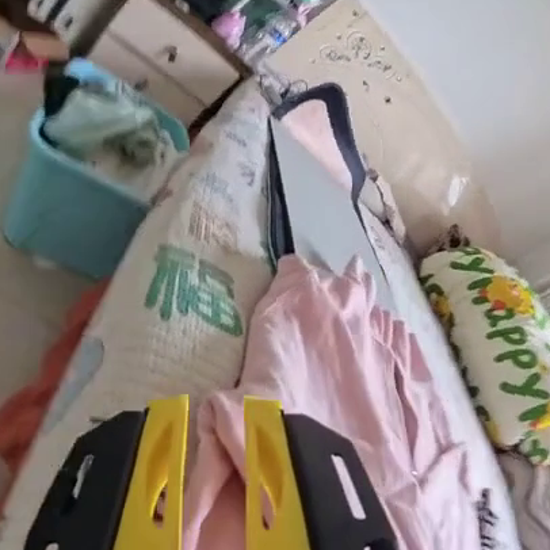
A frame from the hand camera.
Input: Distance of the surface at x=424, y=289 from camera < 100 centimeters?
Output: Nope.
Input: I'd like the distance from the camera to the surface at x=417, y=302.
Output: Roughly 155.3 centimeters.
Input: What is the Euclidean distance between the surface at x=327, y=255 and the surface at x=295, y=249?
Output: Roughly 14.8 centimeters.
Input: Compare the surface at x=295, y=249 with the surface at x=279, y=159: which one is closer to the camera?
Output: The surface at x=295, y=249.
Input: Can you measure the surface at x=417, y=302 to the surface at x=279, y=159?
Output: Roughly 91.1 centimeters.
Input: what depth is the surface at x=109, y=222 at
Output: Roughly 82.9 centimeters.
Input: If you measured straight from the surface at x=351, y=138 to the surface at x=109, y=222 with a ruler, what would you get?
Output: Roughly 116.1 centimeters.
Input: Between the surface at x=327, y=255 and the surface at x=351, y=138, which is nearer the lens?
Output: The surface at x=327, y=255.
